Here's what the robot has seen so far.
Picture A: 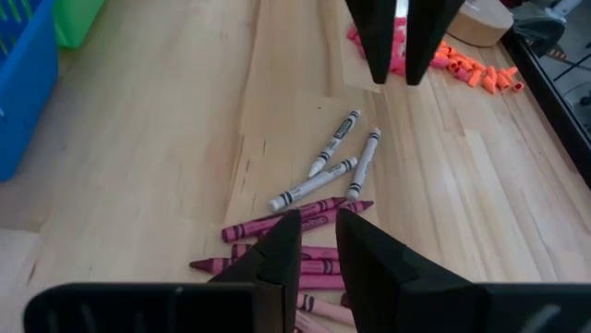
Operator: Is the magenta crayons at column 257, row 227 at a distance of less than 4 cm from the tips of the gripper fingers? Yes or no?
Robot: no
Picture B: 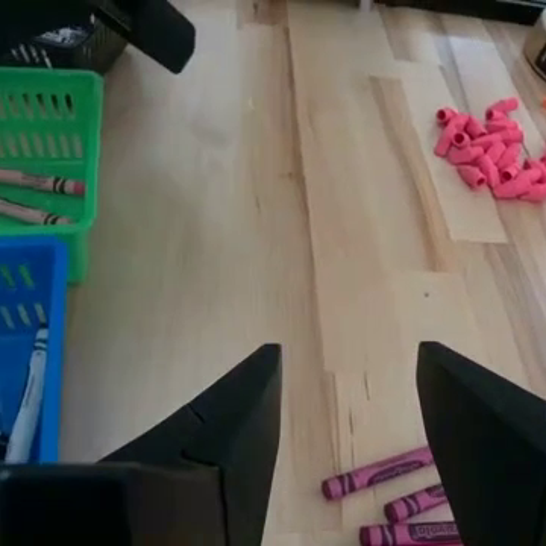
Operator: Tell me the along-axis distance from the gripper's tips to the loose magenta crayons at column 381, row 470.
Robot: Still 8.0 cm.
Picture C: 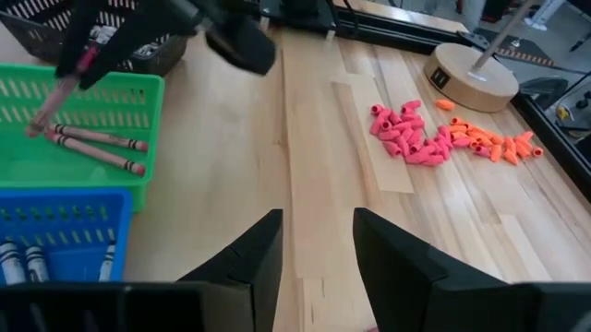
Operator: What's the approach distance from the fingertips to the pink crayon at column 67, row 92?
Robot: Around 8.6 cm forward.
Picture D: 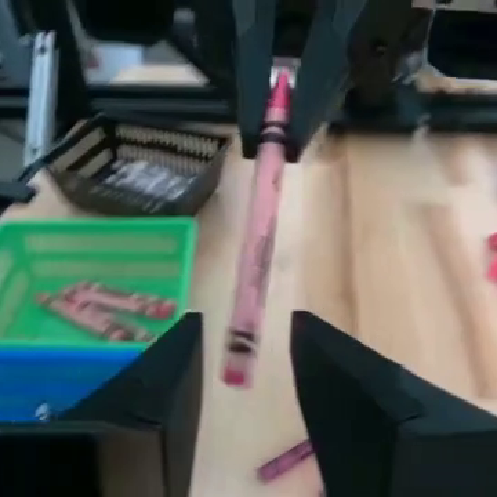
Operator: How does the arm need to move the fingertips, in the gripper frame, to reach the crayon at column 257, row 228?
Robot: The move is 0.1 cm to the right, 2.1 cm up and 1.3 cm forward.
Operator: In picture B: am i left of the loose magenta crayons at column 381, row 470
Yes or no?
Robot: yes
